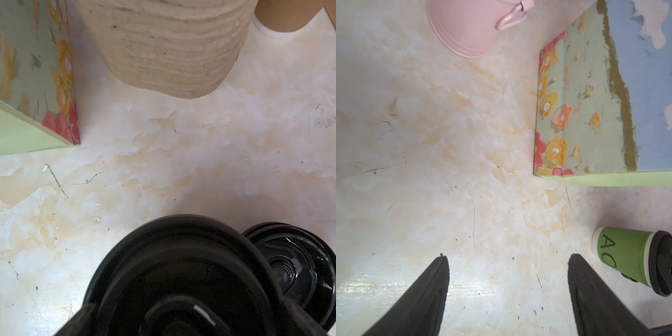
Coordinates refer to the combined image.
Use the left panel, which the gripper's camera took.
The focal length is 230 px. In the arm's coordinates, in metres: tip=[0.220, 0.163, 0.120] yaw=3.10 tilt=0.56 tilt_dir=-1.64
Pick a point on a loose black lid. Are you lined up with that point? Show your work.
Loose black lid: pixel (303, 272)
Where the gripper would land: (185, 312)
Error right in the picture ≈ 0.101 m
Error up in the picture ≈ -0.010 m (measured in the arm's xy plane; from this camera angle, the point appears above the landing spot)
Picture right, in the arm's axes = (cos(yaw), sin(yaw)) = (cos(3.10), sin(3.10)) = (-0.999, 0.042)
Picture up, in the arm's axes = (-sin(yaw), cos(yaw)) = (-0.042, -0.999)
Move = error right × picture right + error up × picture up = 0.101 × (-0.999, 0.042) + (-0.010) × (-0.042, -0.999) = (-0.100, 0.014) m
Goal = tip + move = (0.220, 0.163) + (-0.100, 0.014) = (0.120, 0.177) m
Distance to move = √((-0.100)² + 0.014²) = 0.101 m
Lined up (within 0.02 m)? 0.101 ≥ 0.02, so no
